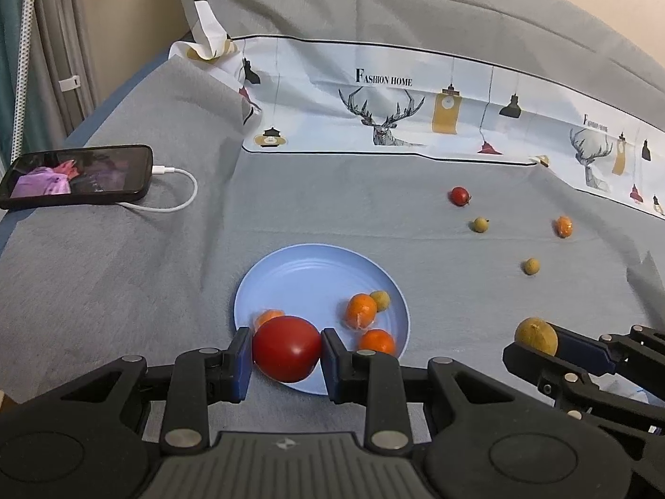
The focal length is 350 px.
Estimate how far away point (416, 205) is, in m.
0.545
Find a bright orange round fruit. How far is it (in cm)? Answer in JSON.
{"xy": [562, 223], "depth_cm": 51.7}
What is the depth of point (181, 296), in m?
0.328
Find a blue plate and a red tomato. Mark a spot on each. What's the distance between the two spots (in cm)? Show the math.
Blue plate: at (310, 281), depth ~ 42.1 cm
Red tomato: at (287, 345), depth ~ 13.5 cm
Offset in the image plane ~ 2.7 cm
Depth offset = 42.1 - 13.5 = 28.6 cm
Distance = sqrt(offset in the image plane**2 + depth offset**2) = sqrt(2.7**2 + 28.6**2) = 28.7 cm
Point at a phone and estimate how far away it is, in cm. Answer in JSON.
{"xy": [103, 174], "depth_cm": 28.7}
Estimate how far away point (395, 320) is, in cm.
38.6
